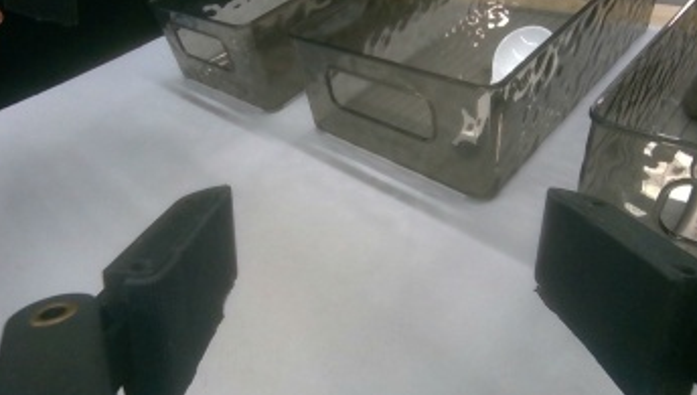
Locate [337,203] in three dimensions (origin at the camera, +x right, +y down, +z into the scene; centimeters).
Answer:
(-0.7, 0.4, 27.4)

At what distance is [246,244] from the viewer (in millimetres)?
262

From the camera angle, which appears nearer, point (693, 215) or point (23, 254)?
point (693, 215)

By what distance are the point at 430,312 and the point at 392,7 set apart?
0.248 m

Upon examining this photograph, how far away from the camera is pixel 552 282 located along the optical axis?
9.3 centimetres

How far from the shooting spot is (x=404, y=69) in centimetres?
22.8

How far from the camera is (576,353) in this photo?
185 mm

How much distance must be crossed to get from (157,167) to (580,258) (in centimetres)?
31.7

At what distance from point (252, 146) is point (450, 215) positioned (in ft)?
0.530

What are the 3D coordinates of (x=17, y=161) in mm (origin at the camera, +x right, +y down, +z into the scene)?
(-287, -32, 375)

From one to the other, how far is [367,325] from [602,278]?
0.145 metres

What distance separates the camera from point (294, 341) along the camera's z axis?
210 millimetres

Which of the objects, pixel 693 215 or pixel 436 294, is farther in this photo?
pixel 436 294

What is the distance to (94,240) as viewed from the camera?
0.939 feet

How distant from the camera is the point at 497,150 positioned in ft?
0.753

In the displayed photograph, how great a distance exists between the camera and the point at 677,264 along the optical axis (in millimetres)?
66

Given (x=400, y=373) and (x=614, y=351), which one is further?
(x=400, y=373)
